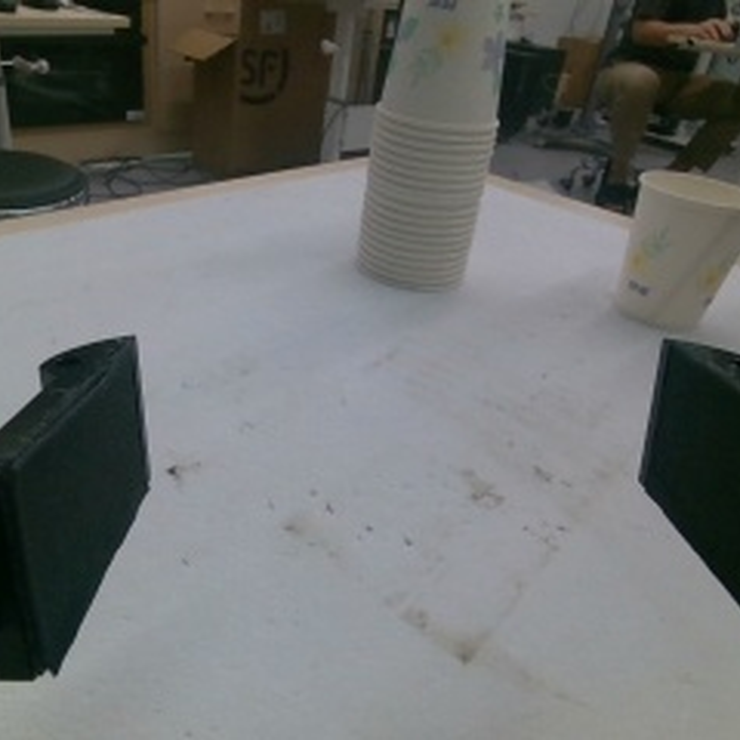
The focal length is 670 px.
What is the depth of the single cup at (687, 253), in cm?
37.2
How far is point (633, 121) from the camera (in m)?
2.825
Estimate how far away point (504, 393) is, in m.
0.325
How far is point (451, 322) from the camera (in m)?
0.386
